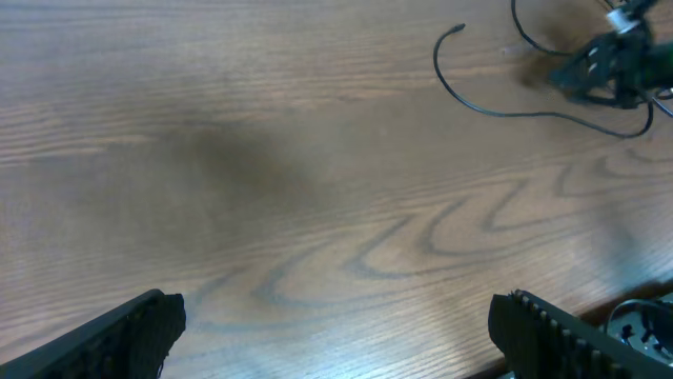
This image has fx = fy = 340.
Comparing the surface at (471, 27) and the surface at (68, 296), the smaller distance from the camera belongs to the surface at (68, 296).
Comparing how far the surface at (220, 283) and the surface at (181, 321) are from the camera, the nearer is the surface at (181, 321).
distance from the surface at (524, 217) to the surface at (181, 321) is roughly 49.1cm
